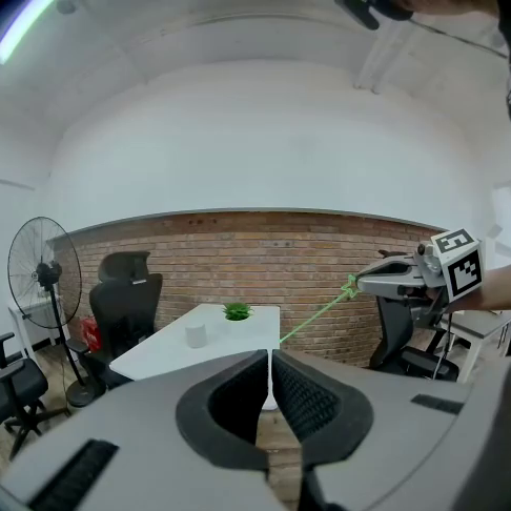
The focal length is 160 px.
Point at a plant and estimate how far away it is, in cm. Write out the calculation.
Position in the image: (236, 311)
Opposite edges: (223, 311), (251, 311)
Size in pixels = 251 − 223 = 28 px
Real size ≈ 12.9 cm
Distance = focal length × real size ÷ size in pixels = 160 × 12.9 ÷ 28 = 73.7 cm
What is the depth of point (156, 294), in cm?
96.0
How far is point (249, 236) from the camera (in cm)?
113.9
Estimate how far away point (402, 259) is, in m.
0.229
